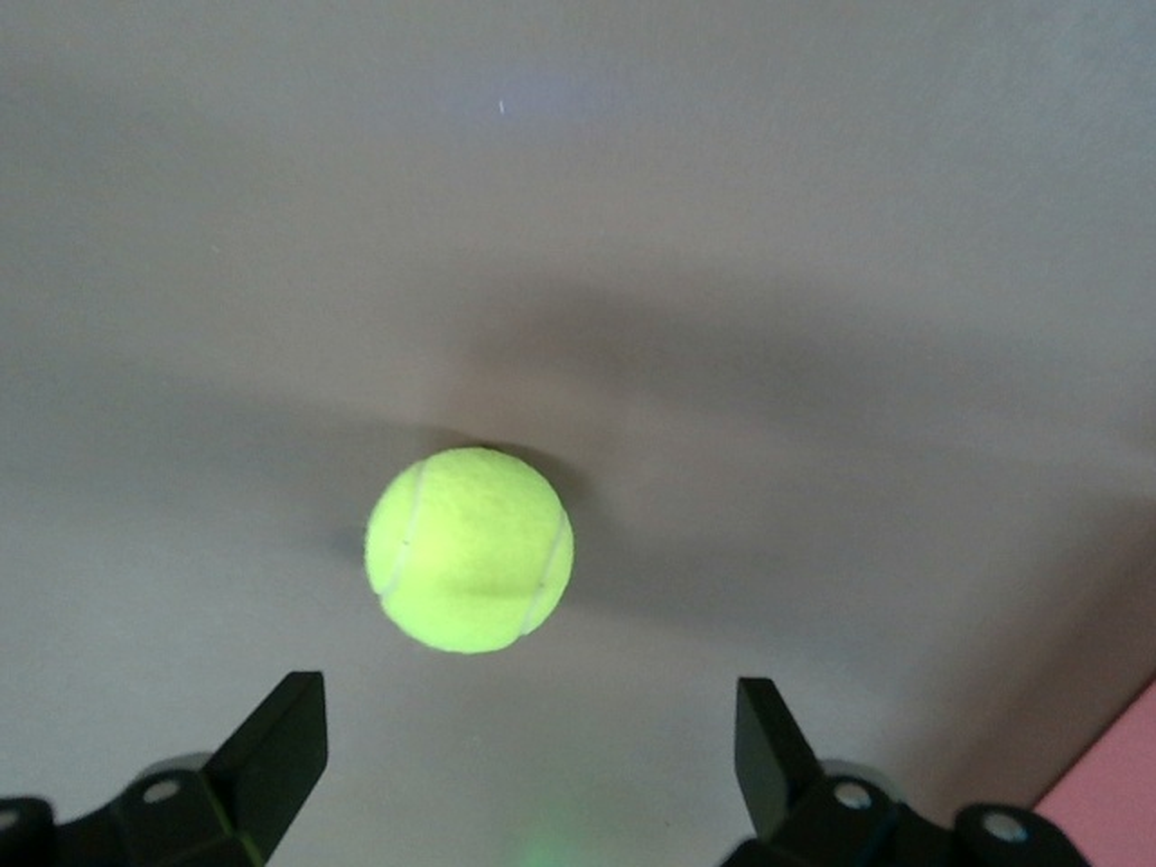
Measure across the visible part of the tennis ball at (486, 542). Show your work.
True span ≈ 5.7 cm
Opposite edges: (377, 597), (562, 505)
Apparent span = √((562 − 377)² + (597 − 505)²) = 207 px
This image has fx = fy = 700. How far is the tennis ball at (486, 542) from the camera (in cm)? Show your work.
Distance from the camera = focal length × true span ÷ apparent span = 700 × 5.7 ÷ 207 = 19.3 cm
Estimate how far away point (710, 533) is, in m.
0.235
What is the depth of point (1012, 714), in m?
0.271
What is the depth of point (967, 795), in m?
0.291
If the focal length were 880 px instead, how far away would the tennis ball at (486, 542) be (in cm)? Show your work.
Distance from the camera = focal length × true span ÷ apparent span = 880 × 5.7 ÷ 207 = 24.2 cm
